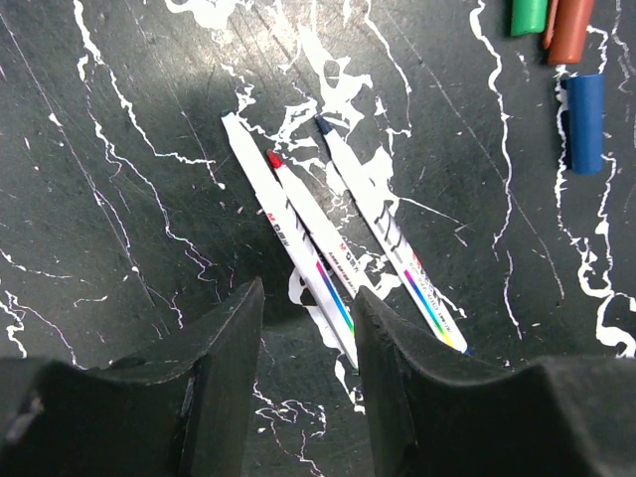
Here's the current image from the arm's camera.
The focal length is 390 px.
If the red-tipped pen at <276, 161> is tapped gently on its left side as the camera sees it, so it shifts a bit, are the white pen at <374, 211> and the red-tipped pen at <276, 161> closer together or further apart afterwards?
Closer together.

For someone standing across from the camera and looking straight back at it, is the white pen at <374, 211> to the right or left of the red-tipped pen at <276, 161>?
Left.

